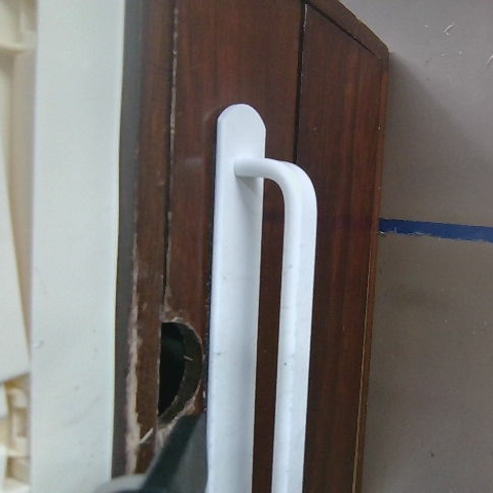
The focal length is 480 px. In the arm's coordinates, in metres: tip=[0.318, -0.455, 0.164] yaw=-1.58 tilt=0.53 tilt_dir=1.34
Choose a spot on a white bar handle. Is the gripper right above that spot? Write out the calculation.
White bar handle: pixel (290, 338)
Where the gripper would land: (464, 336)
Error right in the image ≈ -0.026 m
Error up in the image ≈ 0.024 m
Image right, in the arm's axes = (cos(yaw), sin(yaw)) = (cos(-1.58), sin(-1.58)) = (-0.009, -1.000)
Image up, in the arm's axes = (-sin(yaw), cos(yaw)) = (1.000, -0.009)
Move = error right × image right + error up × image up = -0.026 × (-0.009, -1.000) + 0.024 × (1.000, -0.009) = (0.024, 0.026) m
New position = tip + move = (0.318, -0.455) + (0.024, 0.026) = (0.342, -0.429) m
Length of the move = √(0.024² + 0.026²) = 0.035 m
Lined up (within 0.02 m)? 0.035 ≥ 0.02, so no
